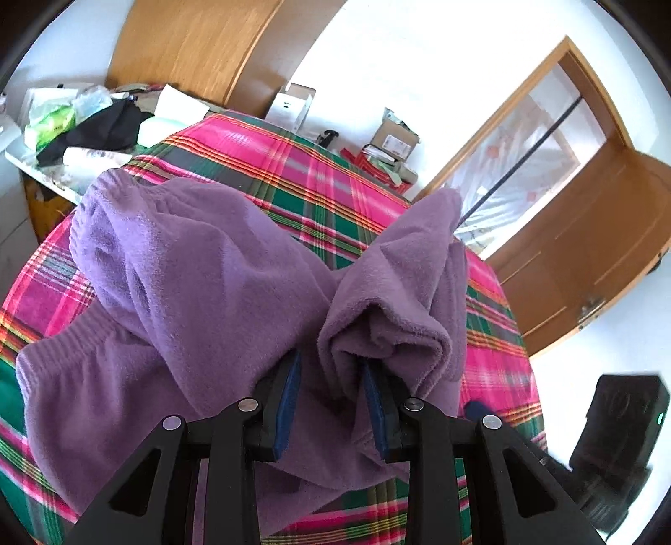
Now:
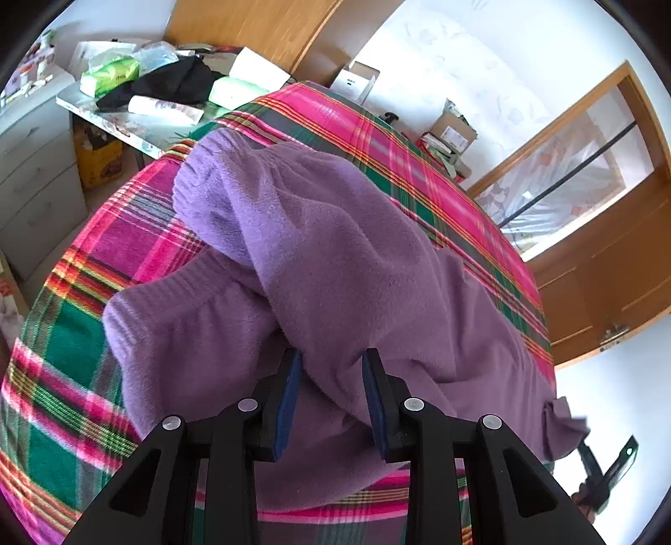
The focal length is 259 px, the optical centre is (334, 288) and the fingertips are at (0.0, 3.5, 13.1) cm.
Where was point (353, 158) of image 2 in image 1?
[260, 182]
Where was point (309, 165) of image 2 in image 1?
[196, 193]
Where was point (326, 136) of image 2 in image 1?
[232, 165]
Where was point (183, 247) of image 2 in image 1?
[81, 302]
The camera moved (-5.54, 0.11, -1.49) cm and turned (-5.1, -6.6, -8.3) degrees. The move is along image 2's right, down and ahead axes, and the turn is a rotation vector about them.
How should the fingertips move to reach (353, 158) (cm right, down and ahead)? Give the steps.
Match in image 1: (260, 182)
Lens distortion: too large to triangulate
Depth: about 27.6 cm
Right of the camera: about 2.2 cm
Down from the camera: about -15.2 cm
From the fingertips = (right, down, depth) - fingertips = (2.2, -15.2, 27.6) - (0.0, 3.5, 13.1) = (2.2, -18.7, 14.5) cm
Is that point where the fingertips would close? no
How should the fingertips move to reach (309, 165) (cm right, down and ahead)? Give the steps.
Match in image 1: (196, 193)
Lens distortion: too large to triangulate
Depth: about 16.3 cm
Right of the camera: about -1.7 cm
Down from the camera: about -8.4 cm
From the fingertips = (right, down, depth) - fingertips = (-1.7, -8.4, 16.3) - (0.0, 3.5, 13.1) = (-1.7, -11.9, 3.2) cm
Is that point where the fingertips would close? no
